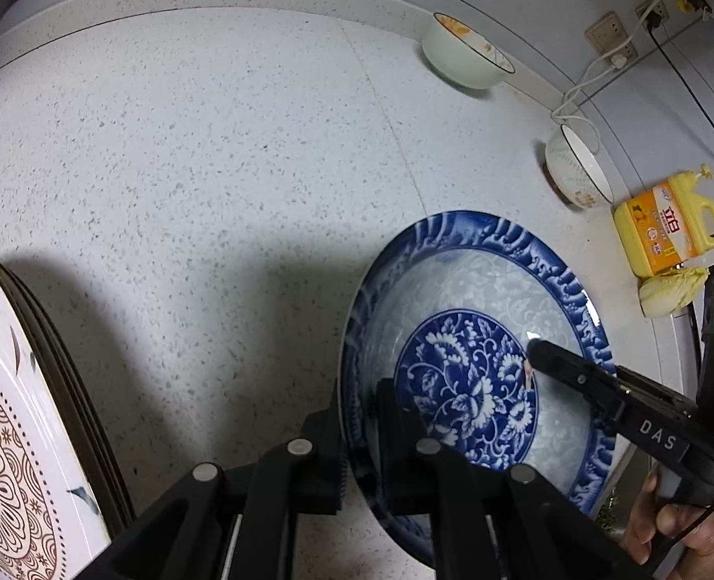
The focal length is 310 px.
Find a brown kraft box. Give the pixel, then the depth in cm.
No brown kraft box in view.
